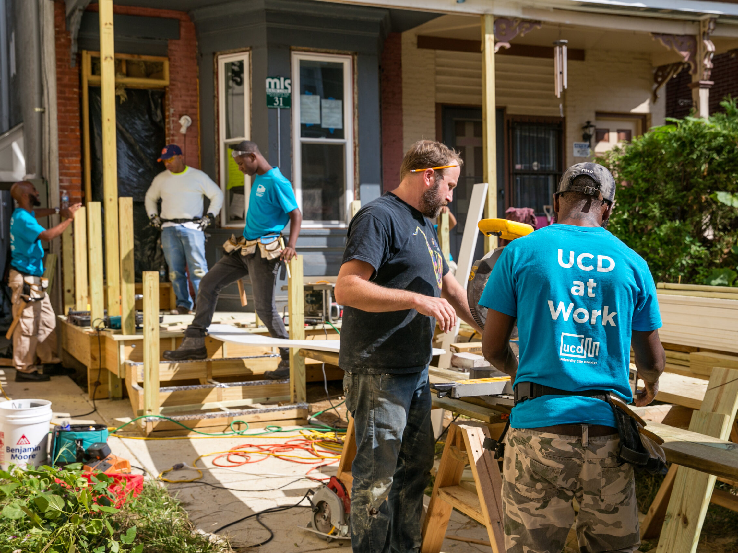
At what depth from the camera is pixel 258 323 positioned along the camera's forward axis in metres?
7.77

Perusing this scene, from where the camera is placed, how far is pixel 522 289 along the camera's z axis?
8.03 ft

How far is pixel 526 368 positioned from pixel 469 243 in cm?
338

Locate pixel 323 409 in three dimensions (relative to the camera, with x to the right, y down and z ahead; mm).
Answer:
(-441, 1279, 6995)

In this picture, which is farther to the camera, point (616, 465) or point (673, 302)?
point (673, 302)

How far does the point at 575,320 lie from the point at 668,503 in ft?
5.32

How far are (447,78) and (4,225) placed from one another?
470 inches

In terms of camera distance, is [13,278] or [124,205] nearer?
[124,205]

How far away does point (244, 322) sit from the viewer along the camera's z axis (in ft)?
27.1

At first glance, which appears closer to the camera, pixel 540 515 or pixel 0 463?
pixel 540 515

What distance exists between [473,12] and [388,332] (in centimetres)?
621

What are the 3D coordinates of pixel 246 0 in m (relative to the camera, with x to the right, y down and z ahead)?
(-1.54, -3.48, 9.17)

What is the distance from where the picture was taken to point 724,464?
8.43ft

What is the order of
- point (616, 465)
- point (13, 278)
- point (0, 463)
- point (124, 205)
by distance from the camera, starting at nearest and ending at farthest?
point (616, 465) < point (0, 463) < point (124, 205) < point (13, 278)

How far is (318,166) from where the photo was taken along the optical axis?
957 cm

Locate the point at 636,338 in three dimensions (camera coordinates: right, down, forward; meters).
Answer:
(0.94, 0.22, 2.59)

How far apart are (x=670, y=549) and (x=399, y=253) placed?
1781 millimetres

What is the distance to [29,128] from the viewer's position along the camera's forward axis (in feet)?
34.3

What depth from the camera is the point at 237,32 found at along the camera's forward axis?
30.8 feet

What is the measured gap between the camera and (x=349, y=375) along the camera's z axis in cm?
328

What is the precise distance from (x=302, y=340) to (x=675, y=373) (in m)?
2.94

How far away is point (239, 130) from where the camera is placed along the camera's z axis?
375 inches

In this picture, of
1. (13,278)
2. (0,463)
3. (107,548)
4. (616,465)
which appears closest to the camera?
(616,465)
